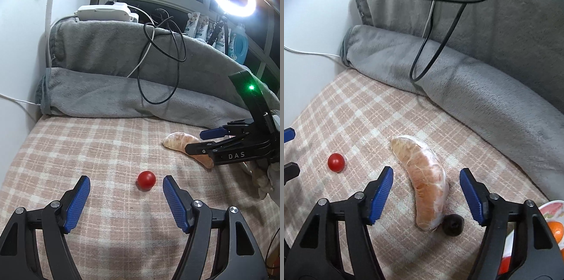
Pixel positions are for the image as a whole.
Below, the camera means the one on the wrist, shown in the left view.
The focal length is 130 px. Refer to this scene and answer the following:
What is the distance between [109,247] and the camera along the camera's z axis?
10.8cm

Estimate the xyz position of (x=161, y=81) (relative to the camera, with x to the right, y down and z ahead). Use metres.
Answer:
(0.052, -0.137, 0.289)

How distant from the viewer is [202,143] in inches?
7.41

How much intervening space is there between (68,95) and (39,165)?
14.8cm

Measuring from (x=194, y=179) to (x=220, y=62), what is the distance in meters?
0.286

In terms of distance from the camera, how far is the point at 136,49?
0.233 meters

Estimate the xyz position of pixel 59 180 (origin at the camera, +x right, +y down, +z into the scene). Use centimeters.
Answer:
(-11.1, 5.7, 15.2)

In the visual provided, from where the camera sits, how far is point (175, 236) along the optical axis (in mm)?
131

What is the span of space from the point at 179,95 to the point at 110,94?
0.148 m

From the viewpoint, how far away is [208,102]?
0.292 metres

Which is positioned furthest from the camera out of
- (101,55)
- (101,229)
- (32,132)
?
(101,55)

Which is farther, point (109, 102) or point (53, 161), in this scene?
point (109, 102)

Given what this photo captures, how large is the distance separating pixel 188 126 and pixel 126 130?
0.156 meters

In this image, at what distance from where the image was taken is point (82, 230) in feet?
0.378

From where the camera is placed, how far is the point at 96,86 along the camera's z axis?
25.0cm

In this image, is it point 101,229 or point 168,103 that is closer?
point 101,229

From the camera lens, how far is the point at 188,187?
0.191 metres
